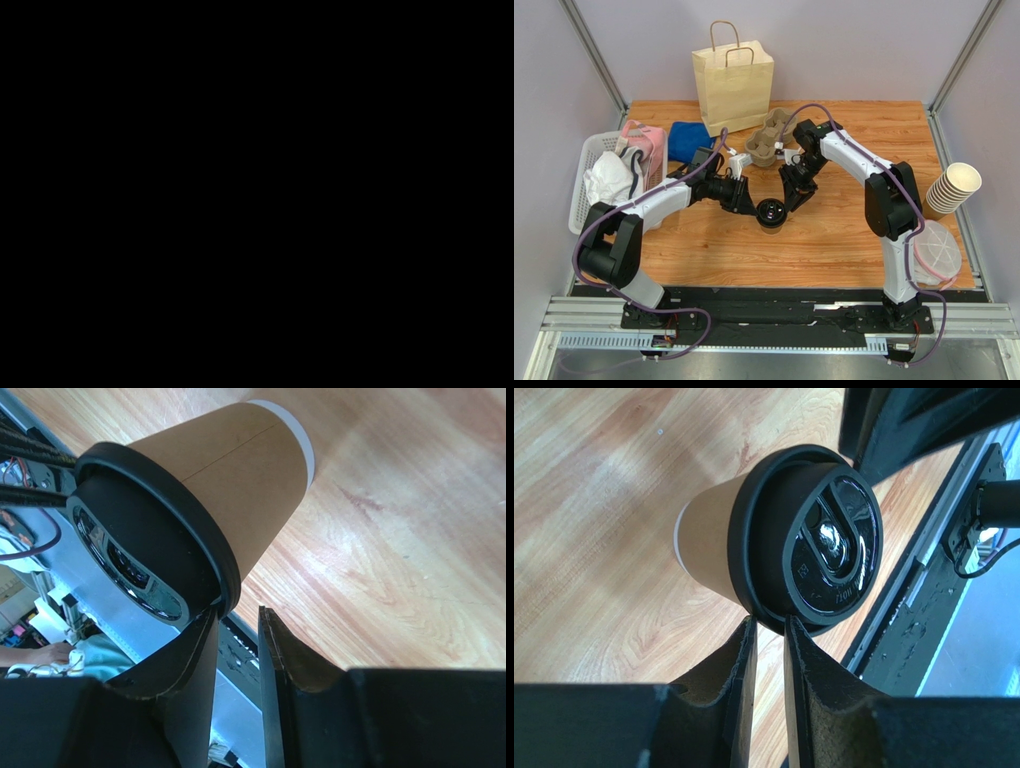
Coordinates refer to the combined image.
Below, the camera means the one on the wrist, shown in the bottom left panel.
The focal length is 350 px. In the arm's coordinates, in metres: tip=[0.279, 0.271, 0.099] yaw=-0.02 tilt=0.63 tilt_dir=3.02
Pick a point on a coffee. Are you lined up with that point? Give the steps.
Coffee: at (238, 476)
Spot straight below the gripper: (328, 509)
Gap right in the picture ≈ -0.019 m
Gap up in the picture ≈ 0.045 m
Picture right, in the arm's axes = (cos(yaw), sin(yaw)) = (cos(-0.02), sin(-0.02)) = (1.000, -0.020)
Picture up, in the arm's axes = (-sin(yaw), cos(yaw)) = (0.020, 1.000)
Move = gap right × picture right + gap up × picture up = -0.019 × (1.000, -0.020) + 0.045 × (0.020, 1.000) = (-0.018, 0.045) m
Goal = tip + move = (0.279, 0.271) + (-0.018, 0.045) = (0.261, 0.316) m
Length of the move = √((-0.018)² + 0.045²) = 0.048 m
Lined up (within 0.02 m)? 0.048 ≥ 0.02, so no
